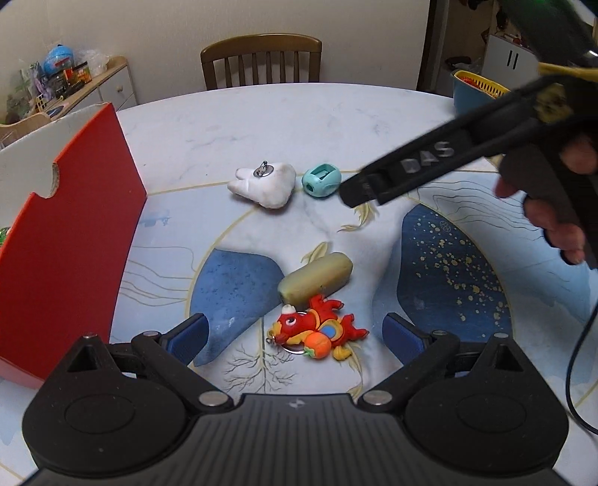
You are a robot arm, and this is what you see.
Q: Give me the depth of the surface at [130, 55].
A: Roughly 774mm
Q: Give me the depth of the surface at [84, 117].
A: Roughly 174mm
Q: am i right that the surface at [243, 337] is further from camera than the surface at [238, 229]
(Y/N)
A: N
